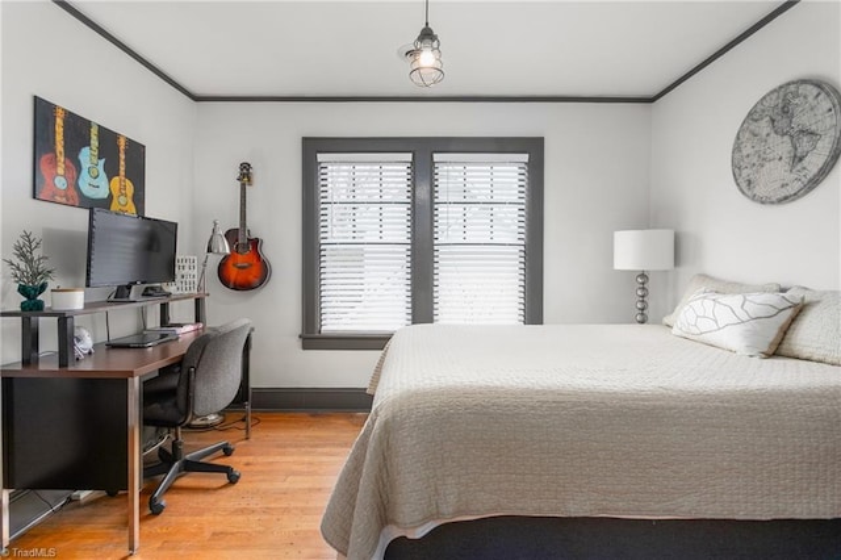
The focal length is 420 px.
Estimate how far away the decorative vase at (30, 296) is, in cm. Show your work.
Endpoints: (17, 287), (47, 287)
Physical size ≈ 13.4 cm
Size in pixels = 47 - 17 = 30 px
Depth = focal length · physical size / size in pixels = 420 · 13.4 / 30 = 187.6 cm
